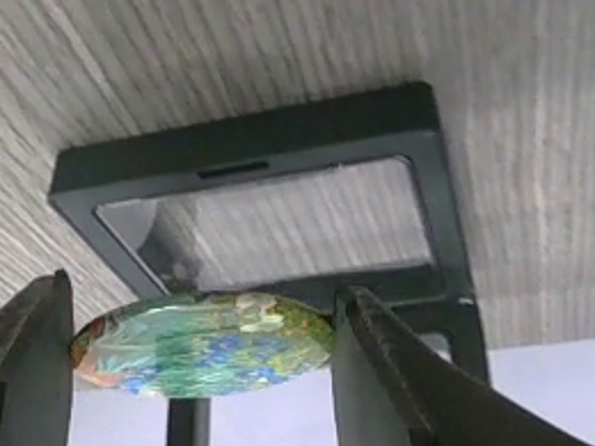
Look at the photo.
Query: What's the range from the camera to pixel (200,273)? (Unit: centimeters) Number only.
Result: 19.4
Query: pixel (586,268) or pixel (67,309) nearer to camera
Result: pixel (67,309)
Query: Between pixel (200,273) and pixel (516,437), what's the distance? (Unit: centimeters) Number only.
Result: 11.8
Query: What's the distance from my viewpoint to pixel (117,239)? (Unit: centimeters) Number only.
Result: 16.7
